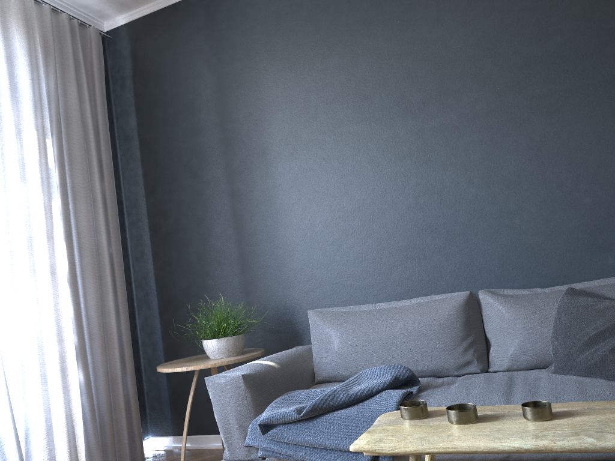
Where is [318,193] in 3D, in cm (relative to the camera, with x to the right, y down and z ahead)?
(6, -27, 315)

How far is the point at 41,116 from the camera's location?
294cm

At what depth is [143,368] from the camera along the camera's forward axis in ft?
11.9

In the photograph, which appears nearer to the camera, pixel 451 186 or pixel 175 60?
pixel 451 186

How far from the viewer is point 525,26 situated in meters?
2.72

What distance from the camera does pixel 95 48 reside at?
341 cm

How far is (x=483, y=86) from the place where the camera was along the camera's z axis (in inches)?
110

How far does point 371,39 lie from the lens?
304cm

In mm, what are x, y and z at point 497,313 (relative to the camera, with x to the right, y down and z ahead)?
(859, 335, 2406)

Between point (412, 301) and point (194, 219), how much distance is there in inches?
62.2

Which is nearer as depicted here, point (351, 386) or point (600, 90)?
point (351, 386)

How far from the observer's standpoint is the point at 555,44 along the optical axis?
8.74 feet

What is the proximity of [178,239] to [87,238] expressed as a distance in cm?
61

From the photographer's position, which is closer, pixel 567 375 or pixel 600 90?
pixel 567 375

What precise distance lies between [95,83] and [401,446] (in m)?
3.06

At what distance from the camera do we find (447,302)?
2.52 metres

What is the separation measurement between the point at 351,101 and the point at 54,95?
5.58ft

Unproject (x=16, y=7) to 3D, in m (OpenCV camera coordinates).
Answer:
(-1.62, -1.29, 2.96)

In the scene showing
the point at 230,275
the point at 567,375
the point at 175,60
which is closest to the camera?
the point at 567,375

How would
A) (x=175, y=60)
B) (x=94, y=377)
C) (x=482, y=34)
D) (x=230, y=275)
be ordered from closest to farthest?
(x=482, y=34) → (x=94, y=377) → (x=230, y=275) → (x=175, y=60)

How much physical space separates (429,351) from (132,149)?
2.46 meters

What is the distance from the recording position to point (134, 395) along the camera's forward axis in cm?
322

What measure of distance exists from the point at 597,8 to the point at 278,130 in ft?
5.86
